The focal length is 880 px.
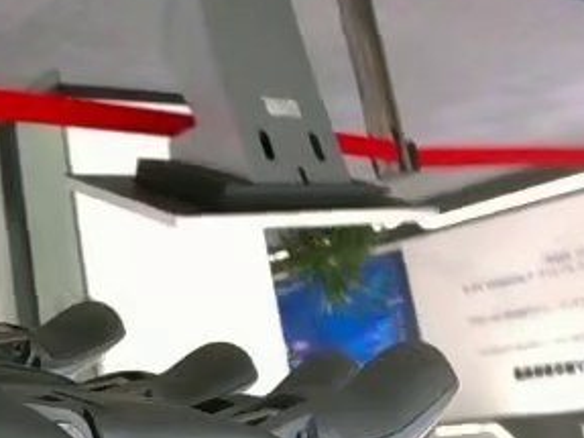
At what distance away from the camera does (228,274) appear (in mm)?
3928

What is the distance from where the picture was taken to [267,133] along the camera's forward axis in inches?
50.36

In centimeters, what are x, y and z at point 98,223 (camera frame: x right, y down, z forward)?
(-78.6, 1.5, 351.5)

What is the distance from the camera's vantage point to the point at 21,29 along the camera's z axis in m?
2.940

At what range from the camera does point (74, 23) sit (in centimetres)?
297.6

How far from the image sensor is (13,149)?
3877 millimetres

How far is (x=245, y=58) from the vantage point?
131.5cm

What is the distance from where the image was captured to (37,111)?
1205 mm

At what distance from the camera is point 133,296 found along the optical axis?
11.652ft

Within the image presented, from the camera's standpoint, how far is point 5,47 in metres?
3.071
